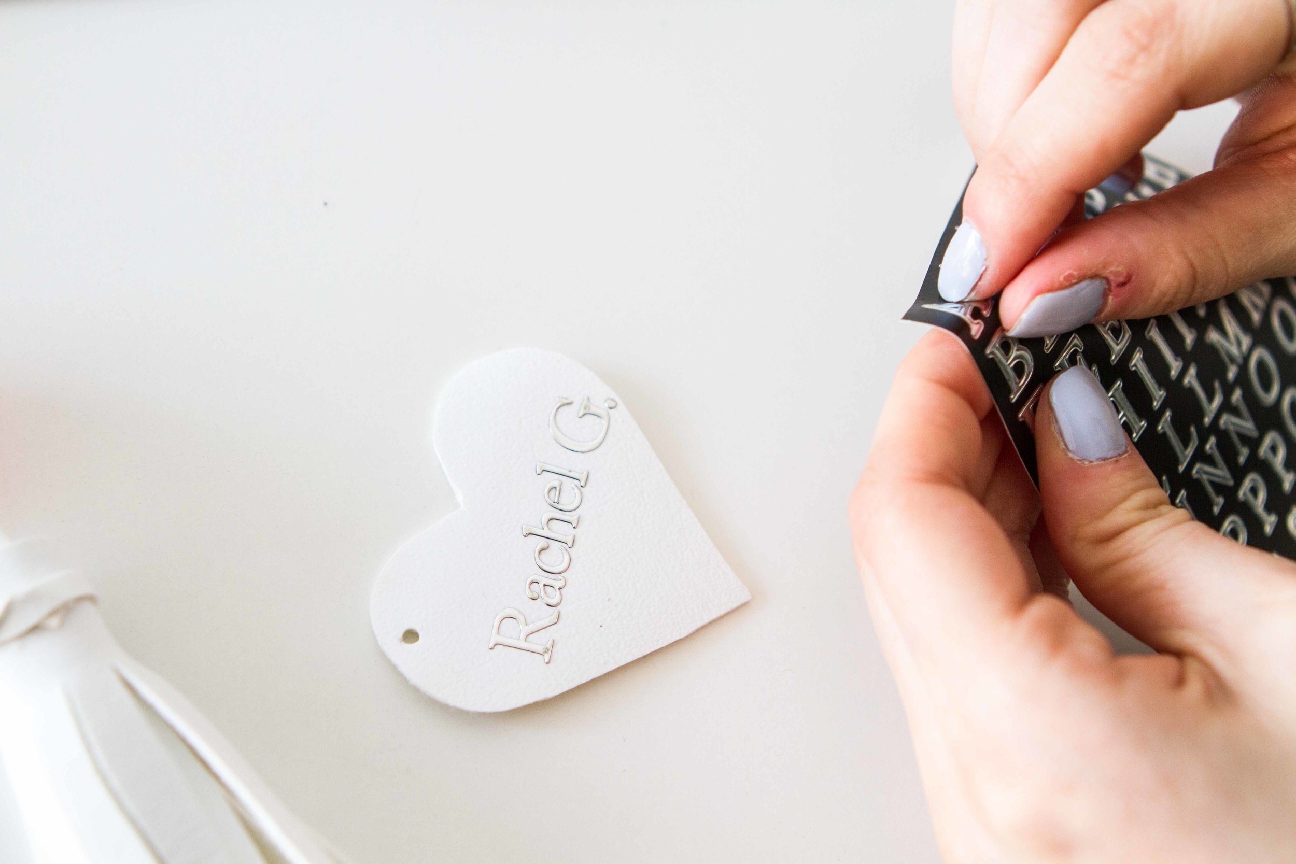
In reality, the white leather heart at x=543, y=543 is 6.2 centimetres wide.
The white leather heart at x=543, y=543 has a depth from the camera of 19.5 centimetres.
